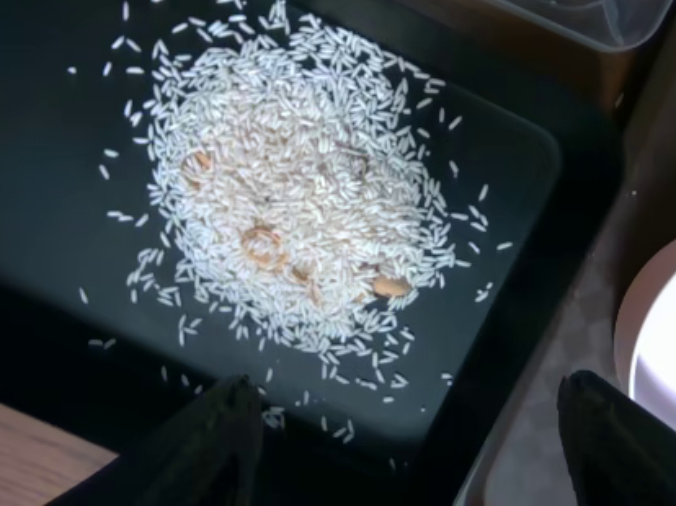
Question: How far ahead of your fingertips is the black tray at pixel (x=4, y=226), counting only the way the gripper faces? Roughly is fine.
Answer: Roughly 12 cm ahead of the tips.

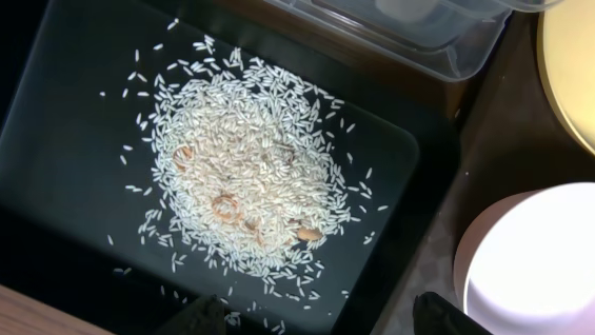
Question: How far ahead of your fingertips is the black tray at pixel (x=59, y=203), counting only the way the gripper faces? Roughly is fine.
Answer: Roughly 12 cm ahead of the tips.

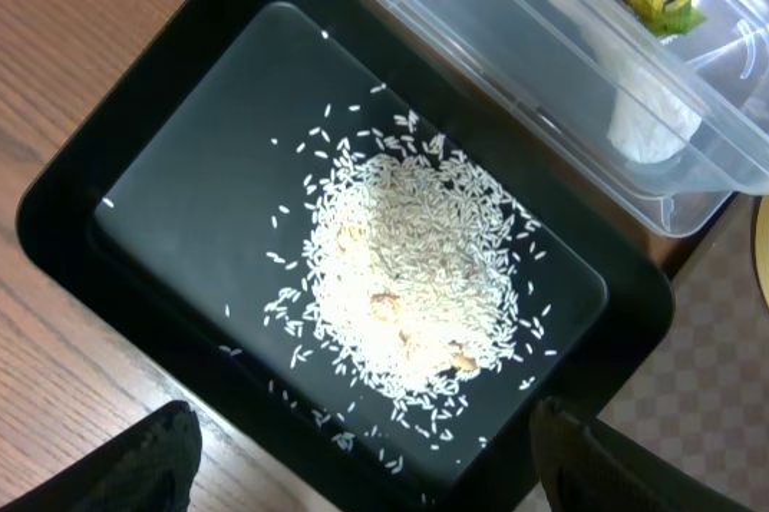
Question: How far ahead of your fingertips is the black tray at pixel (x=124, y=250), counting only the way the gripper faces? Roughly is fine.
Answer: Roughly 15 cm ahead of the tips.

